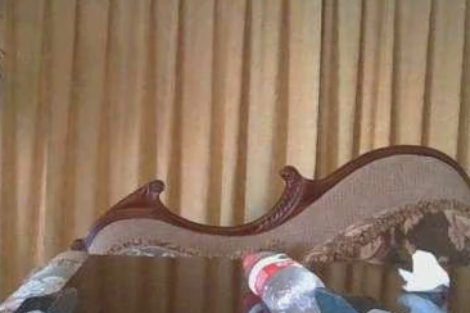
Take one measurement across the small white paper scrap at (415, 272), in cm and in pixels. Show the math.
Physical span ≈ 5.9 cm
Endpoints: (401, 276), (440, 266)
Span in the image = √((440 − 401)² + (276 − 266)²) = 40 px
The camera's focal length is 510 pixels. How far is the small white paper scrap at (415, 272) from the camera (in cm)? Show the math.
Distance from the camera = focal length × physical span / span in the image = 510 × 5.9 / 40 = 75.2 cm
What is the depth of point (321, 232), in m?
2.051
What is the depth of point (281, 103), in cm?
264.5
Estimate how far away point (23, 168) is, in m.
2.647
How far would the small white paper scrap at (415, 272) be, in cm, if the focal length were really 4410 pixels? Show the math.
Distance from the camera = focal length × physical span / span in the image = 4410 × 5.9 / 40 = 650.5 cm
